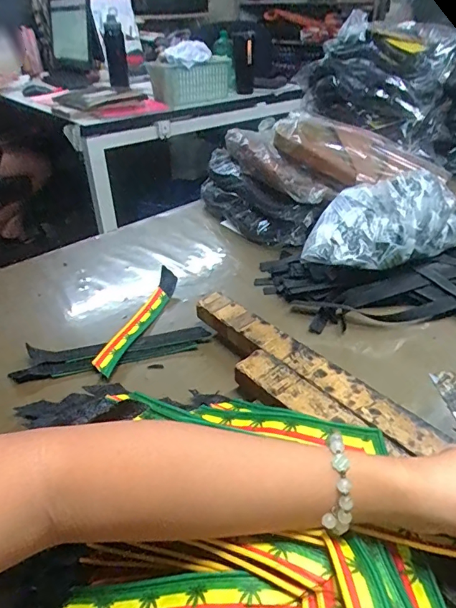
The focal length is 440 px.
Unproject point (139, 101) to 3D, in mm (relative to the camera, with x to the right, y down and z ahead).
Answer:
(-309, -705, 1544)

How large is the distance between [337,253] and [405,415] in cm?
24.4

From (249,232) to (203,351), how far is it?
11.76 inches

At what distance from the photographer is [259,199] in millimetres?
738

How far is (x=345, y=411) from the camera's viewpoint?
39.4 centimetres

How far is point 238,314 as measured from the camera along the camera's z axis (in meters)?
0.51

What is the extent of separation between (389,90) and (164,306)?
22.28 inches

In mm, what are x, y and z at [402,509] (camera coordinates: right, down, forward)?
(103, 121, 262)

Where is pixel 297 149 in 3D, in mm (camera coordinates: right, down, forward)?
(114, -254, 730)

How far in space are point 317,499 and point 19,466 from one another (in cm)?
16.6

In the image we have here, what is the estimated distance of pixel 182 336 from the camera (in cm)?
54.7

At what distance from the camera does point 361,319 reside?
0.56m

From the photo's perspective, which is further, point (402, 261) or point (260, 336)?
point (402, 261)

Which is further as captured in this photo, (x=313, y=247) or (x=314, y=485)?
(x=313, y=247)

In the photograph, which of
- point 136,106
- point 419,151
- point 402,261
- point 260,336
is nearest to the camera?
point 260,336

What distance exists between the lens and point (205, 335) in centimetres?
54.3

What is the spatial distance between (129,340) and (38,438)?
0.933ft

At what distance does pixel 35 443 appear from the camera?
0.25 m

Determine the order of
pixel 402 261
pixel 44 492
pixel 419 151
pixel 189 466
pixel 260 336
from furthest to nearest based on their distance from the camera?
pixel 419 151
pixel 402 261
pixel 260 336
pixel 189 466
pixel 44 492

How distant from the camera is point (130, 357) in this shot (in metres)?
0.52

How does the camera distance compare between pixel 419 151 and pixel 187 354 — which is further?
pixel 419 151

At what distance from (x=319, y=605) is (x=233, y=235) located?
64.5cm

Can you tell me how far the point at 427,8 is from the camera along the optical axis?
992 mm
